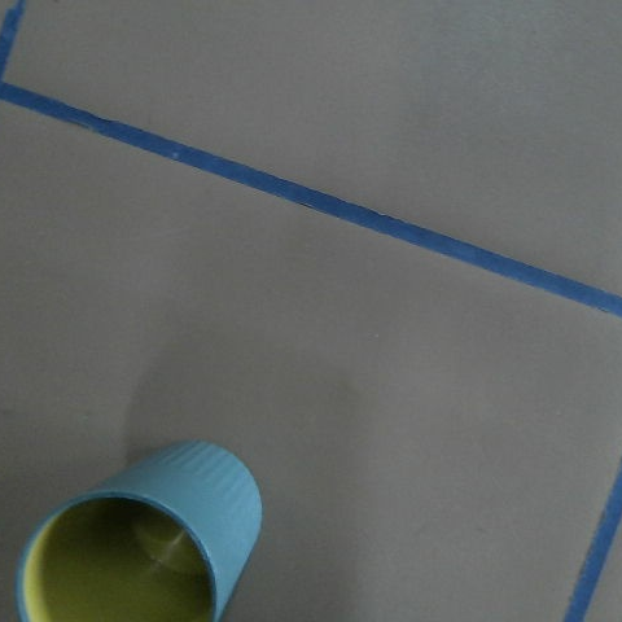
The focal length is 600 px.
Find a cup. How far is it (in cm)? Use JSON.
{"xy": [152, 547], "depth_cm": 31.9}
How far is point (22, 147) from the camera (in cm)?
33.2
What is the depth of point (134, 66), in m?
0.328
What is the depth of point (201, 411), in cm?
32.8
